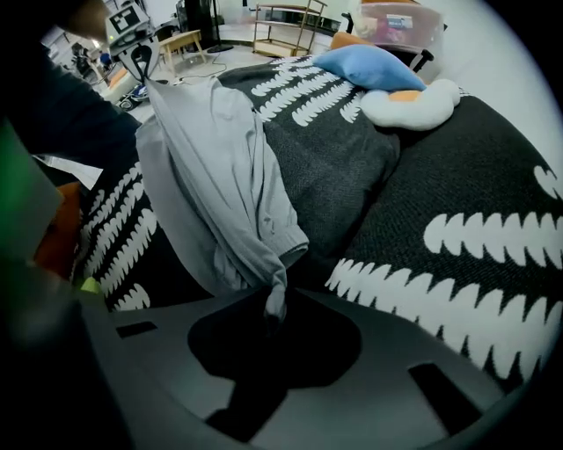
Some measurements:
Work out which of the surface at [389, 306] and the surface at [333, 290] is closer to the camera.
the surface at [389, 306]
Work out which of the surface at [386, 296] and the surface at [296, 175] is closer to the camera.
the surface at [386, 296]
Work out which of the surface at [231, 152] and the surface at [294, 180] is closer to the camera.
the surface at [231, 152]
The surface at [231, 112] — depth in centimetres?
approx. 18.5 centimetres
how far between the surface at [296, 175] and the surface at [231, 152]
Report lengths in centimetres.
approx. 10.2 centimetres
Next, the distance between the surface at [386, 296] and the surface at [389, 306]. Report lengths in centimetres.
approx. 0.9 centimetres
